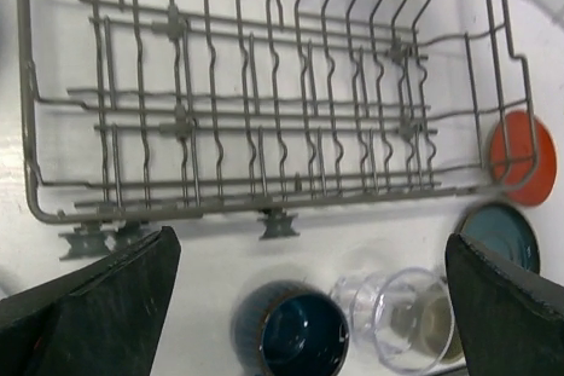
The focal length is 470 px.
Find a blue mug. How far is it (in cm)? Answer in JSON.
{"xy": [296, 341], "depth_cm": 41.2}
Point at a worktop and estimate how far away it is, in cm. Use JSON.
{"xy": [199, 271], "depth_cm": 38.1}
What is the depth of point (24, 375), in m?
0.076
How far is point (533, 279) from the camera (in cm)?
10.2
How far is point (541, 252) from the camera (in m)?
0.598
